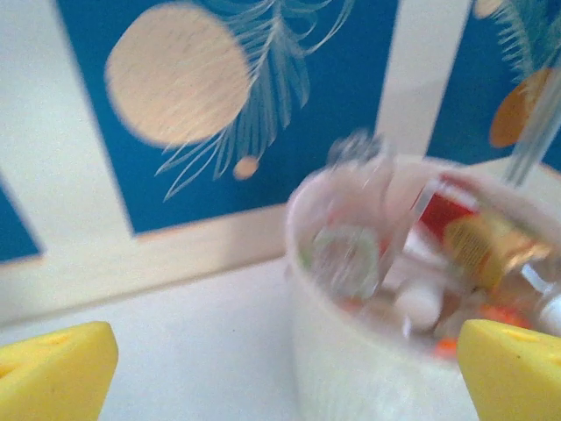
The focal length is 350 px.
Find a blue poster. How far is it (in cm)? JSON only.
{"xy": [224, 98], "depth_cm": 46.2}
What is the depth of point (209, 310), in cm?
58.6
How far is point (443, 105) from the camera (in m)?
0.60
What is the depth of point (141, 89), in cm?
41.9
